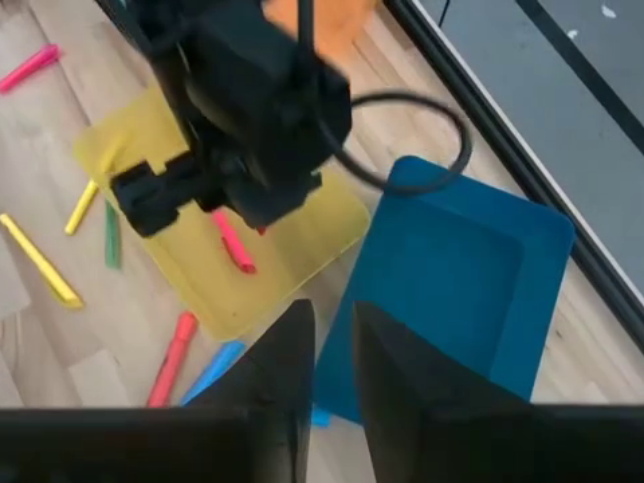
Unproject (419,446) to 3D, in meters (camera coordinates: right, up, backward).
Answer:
(0.014, -0.030, -0.065)

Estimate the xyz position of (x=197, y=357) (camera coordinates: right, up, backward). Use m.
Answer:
(-0.126, -0.118, -0.434)

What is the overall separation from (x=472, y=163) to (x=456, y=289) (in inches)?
5.93

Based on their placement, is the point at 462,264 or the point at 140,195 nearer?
the point at 140,195

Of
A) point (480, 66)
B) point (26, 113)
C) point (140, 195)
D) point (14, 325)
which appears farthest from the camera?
point (480, 66)

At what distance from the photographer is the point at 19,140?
474 millimetres

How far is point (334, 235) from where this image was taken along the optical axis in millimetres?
478

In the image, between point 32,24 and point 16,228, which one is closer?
point 16,228

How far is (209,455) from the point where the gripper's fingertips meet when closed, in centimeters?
7.6

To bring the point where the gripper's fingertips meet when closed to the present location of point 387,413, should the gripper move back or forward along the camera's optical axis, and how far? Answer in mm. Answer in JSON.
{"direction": "back", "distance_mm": 31}

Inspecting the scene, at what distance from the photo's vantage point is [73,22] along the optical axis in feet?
1.696

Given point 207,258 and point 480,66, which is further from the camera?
point 480,66

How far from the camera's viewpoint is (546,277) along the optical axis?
442 millimetres

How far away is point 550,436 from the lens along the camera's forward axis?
0.038m

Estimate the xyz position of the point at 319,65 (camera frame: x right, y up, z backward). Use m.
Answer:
(-0.001, 0.080, -0.198)

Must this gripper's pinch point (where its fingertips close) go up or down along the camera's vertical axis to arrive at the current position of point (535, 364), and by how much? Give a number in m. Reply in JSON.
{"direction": "down", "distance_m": 0.090}

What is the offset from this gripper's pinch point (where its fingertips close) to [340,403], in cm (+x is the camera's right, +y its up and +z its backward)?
(1.4, -14.2, -32.3)

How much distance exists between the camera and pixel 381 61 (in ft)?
1.770

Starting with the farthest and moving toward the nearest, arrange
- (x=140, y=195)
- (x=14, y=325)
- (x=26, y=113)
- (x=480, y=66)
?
(x=480, y=66) > (x=26, y=113) > (x=14, y=325) > (x=140, y=195)

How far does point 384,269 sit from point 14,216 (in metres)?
0.409

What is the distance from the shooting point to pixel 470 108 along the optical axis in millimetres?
521

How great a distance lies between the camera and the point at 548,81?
1.571 metres

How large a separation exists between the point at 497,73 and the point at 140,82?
4.605ft

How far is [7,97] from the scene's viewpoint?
0.486 meters

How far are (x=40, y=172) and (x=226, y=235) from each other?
0.738 feet

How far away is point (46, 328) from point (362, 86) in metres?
0.444
